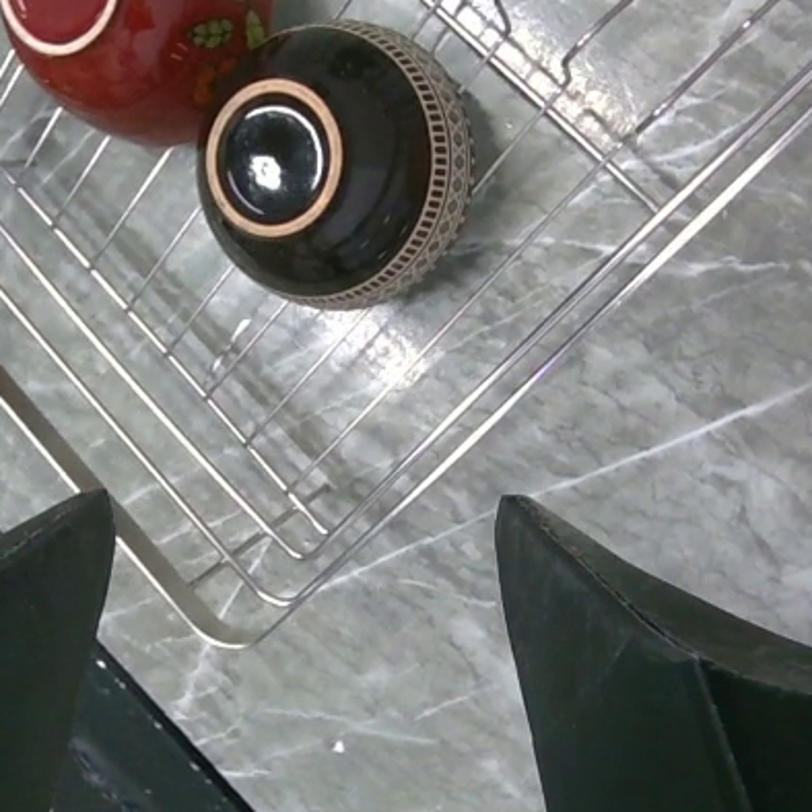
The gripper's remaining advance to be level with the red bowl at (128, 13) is 21.8 centimetres.
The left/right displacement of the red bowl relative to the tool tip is 7.0 centimetres to the left.
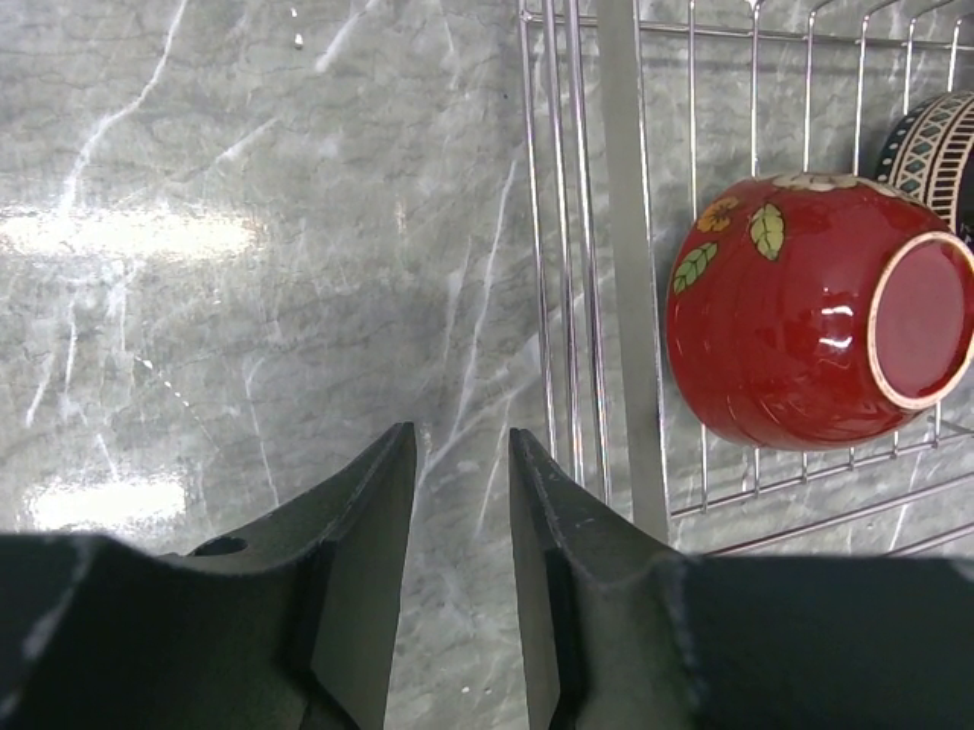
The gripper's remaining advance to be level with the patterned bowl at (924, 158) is 14.7 centimetres.
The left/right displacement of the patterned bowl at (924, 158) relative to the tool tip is 18.9 centimetres to the right.
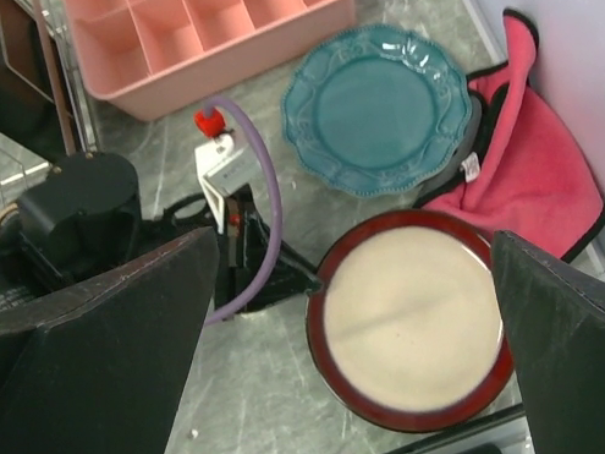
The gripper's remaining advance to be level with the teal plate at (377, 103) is 33.2 centimetres.
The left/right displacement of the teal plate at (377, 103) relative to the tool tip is 1.2 centimetres to the right.
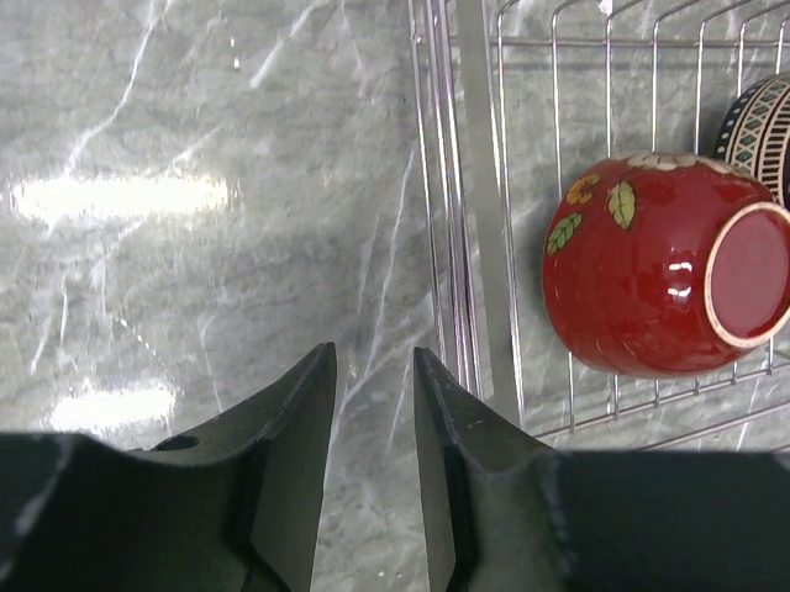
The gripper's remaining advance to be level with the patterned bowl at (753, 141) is 13.6 centimetres.
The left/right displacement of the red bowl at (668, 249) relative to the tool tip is 11.3 centimetres to the right.
